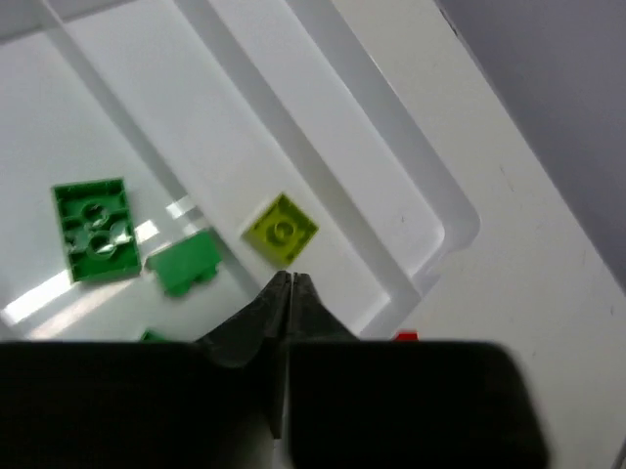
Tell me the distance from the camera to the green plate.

Around 0.182 meters

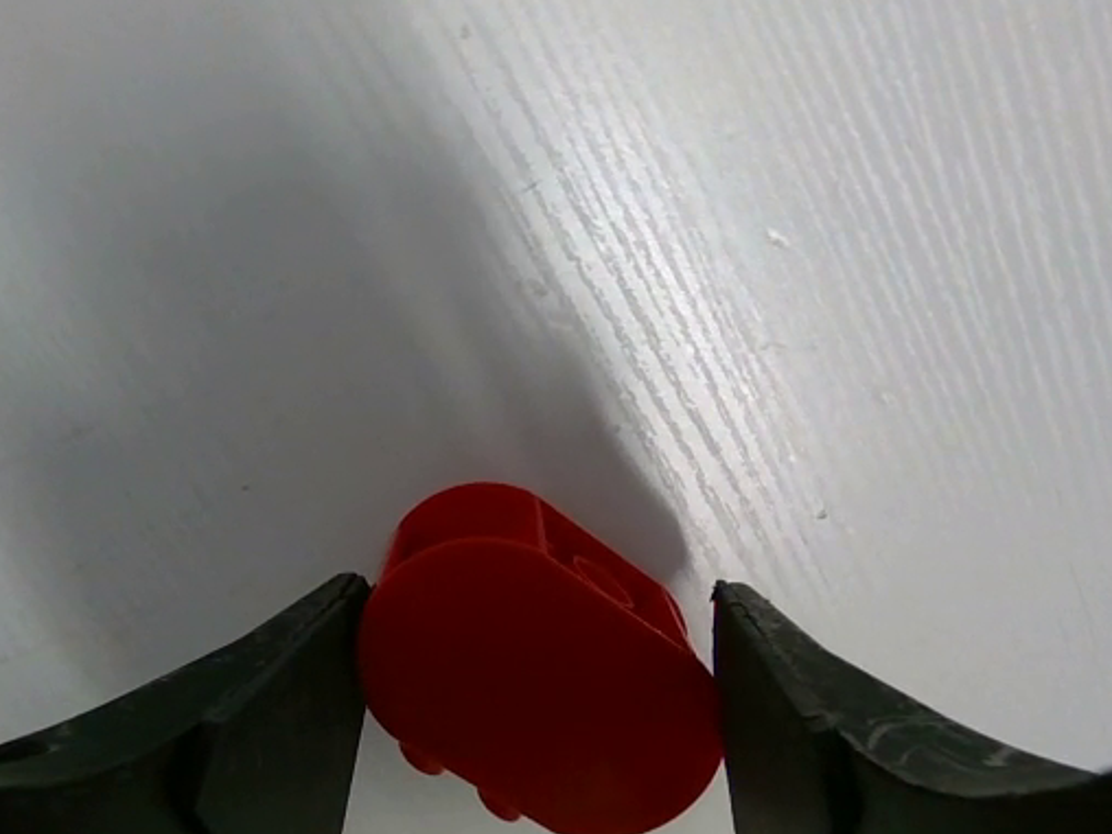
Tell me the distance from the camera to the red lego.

Around 0.129 meters

